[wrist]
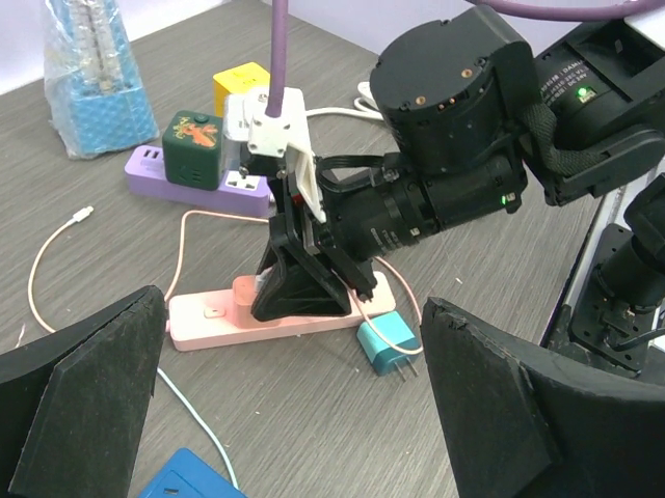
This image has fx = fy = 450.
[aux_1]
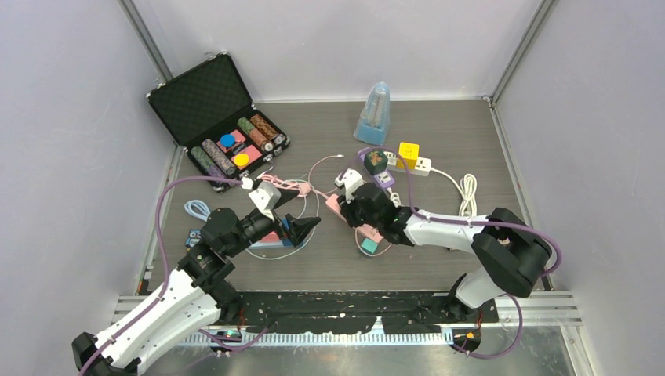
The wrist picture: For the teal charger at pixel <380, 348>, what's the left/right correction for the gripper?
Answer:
right 70 mm
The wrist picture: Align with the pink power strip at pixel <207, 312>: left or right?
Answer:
left
